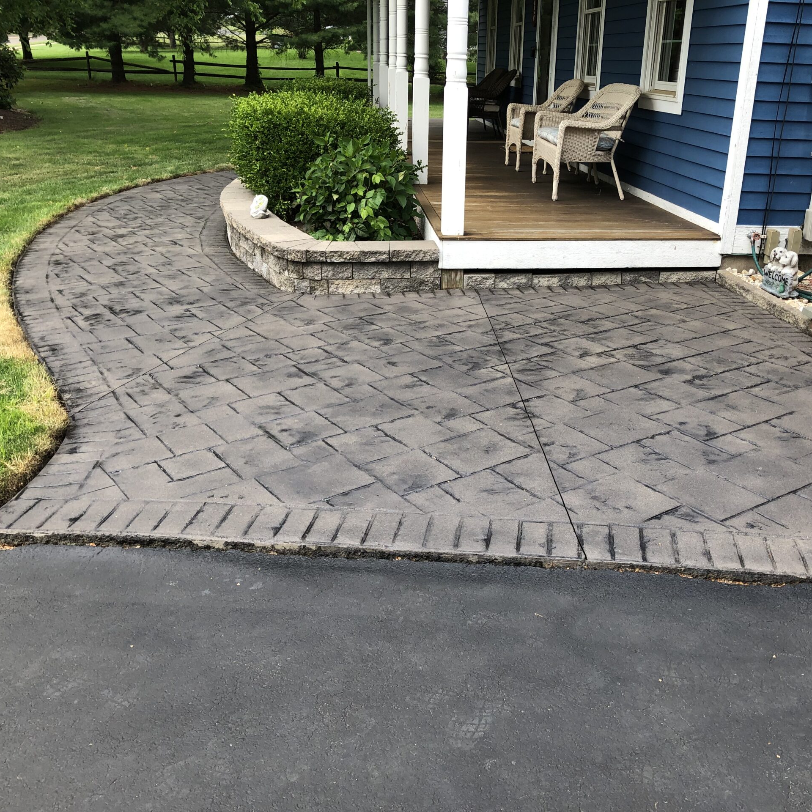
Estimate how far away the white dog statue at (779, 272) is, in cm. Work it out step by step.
Endpoints: (779, 246), (779, 297)
Physical span ≈ 31.3 cm
Span in pixels = 297 − 246 = 51 px
Focal length ≈ 860 px
Distance = focal length × physical span ÷ span in pixels = 860 × 31.3 ÷ 51 = 527.8 cm
